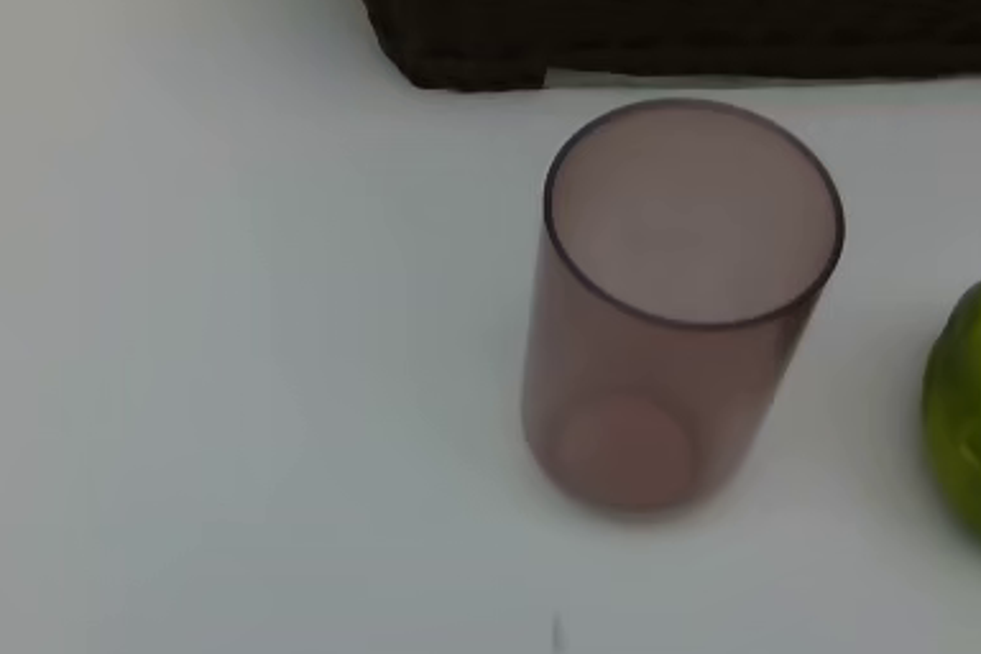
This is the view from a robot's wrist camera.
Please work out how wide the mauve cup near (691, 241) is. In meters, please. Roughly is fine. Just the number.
0.06
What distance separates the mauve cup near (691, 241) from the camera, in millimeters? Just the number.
377
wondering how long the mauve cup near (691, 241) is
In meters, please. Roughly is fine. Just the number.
0.10
